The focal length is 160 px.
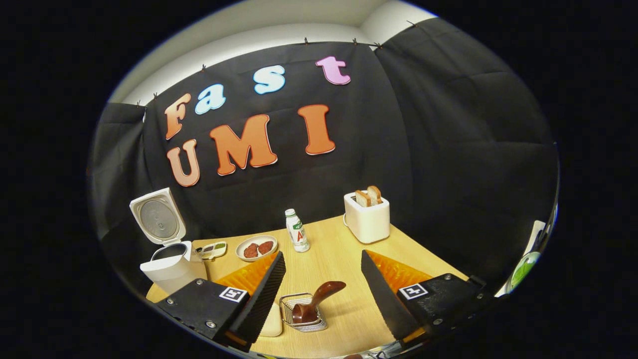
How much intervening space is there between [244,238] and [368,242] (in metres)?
0.66

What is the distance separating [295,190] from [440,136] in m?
0.88

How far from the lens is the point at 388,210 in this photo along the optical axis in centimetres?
49.0

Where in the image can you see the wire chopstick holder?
(320,326)

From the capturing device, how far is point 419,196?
0.89m

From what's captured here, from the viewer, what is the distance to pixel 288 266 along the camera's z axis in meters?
0.48

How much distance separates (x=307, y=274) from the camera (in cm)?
41.7

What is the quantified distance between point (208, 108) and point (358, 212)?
1036mm

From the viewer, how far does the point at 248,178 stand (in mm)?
822

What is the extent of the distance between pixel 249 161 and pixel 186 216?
71.4 cm

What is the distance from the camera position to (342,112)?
82.2 cm

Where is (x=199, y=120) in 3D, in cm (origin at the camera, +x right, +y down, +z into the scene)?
(-74.3, -43.0, 69.4)

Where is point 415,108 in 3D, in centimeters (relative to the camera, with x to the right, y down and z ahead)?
(57.9, -50.9, 74.3)

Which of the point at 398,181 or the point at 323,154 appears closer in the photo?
the point at 323,154

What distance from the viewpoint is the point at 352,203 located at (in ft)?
1.81

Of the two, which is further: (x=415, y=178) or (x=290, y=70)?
(x=415, y=178)

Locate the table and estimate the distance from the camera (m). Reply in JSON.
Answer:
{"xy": [344, 249], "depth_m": 0.521}

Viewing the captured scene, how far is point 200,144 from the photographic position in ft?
2.39
